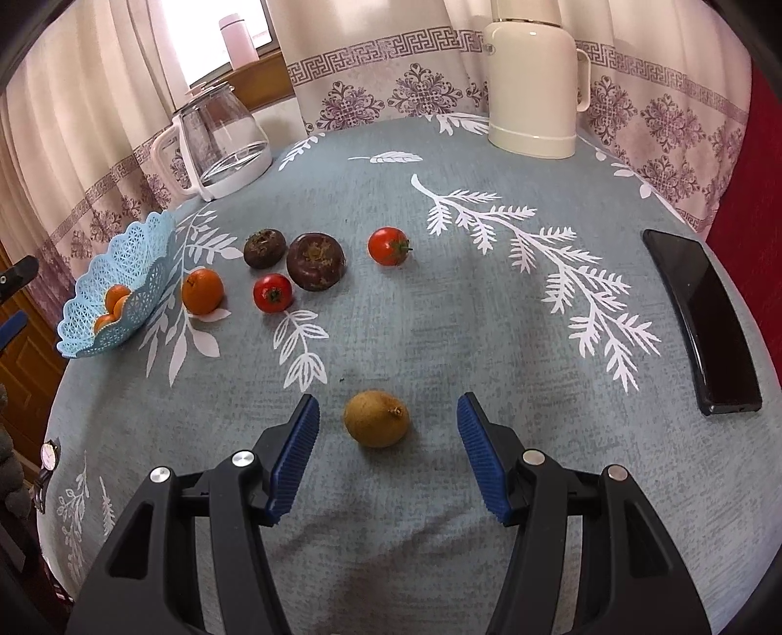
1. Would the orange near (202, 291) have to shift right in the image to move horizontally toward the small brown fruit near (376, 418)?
yes
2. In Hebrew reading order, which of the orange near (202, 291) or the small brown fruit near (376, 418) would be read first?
the small brown fruit
